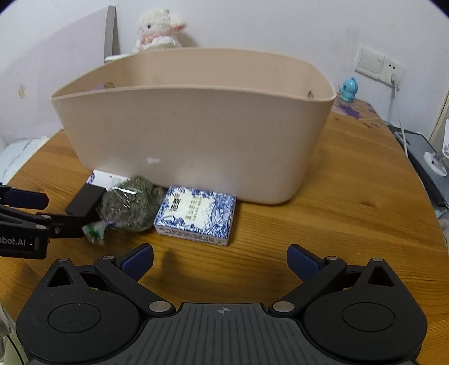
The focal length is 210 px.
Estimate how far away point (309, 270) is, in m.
0.10
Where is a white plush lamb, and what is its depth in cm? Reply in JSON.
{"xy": [158, 25], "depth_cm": 40.2}
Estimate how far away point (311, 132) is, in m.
0.14
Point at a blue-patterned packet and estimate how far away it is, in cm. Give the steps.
Position in the image: (195, 214)
Edges: (160, 207), (232, 221)
Span in pixels = √((232 − 160)² + (221 − 207)²) = 73 px
Physical span ≈ 6.4 cm
Depth = focal length × physical span / span in pixels = 210 × 6.4 / 73 = 18.4 cm
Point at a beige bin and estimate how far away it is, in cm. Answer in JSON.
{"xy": [236, 122], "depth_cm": 13.4}
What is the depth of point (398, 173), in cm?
26.1
